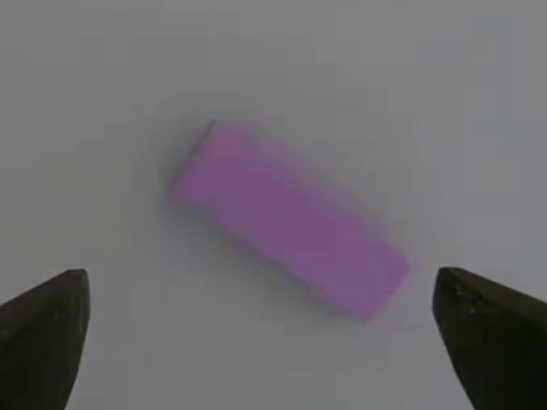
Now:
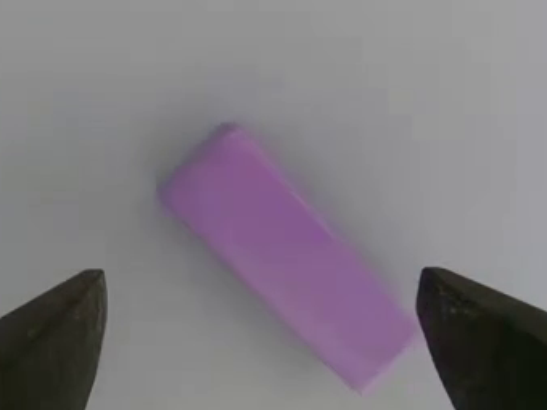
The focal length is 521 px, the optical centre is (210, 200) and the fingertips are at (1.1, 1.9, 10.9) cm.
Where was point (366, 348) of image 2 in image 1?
[368, 286]
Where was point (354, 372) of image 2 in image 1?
[357, 307]
